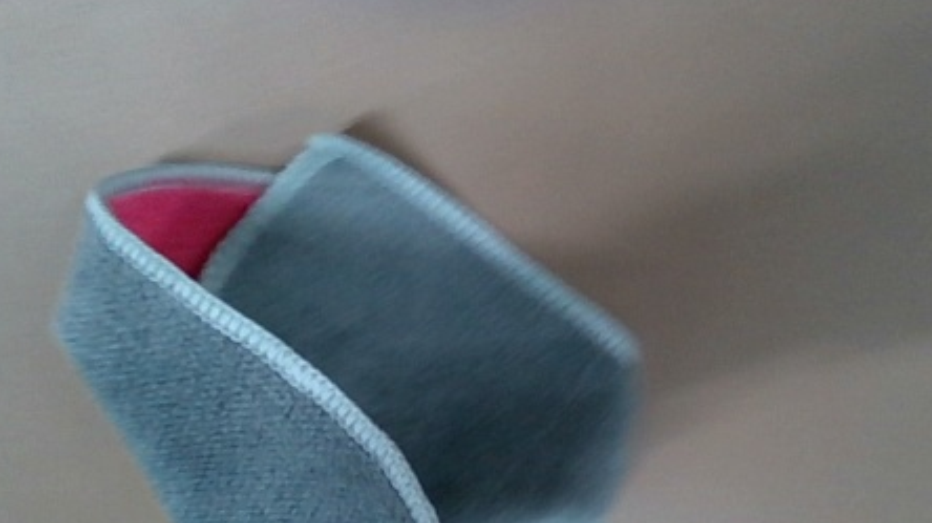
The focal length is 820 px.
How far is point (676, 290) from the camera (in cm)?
22.3
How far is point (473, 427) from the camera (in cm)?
21.1
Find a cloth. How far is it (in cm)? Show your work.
Position in the image: (479, 391)
Edges: (156, 488), (549, 274)
Apparent size = sqrt((549 - 156)^2 + (488 - 274)^2) = 447 px
Actual size ≈ 10.6 cm
Distance from the camera = focal length * actual size / apparent size = 820 * 10.6 / 447 = 19.4 cm
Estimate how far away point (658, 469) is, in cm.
25.6
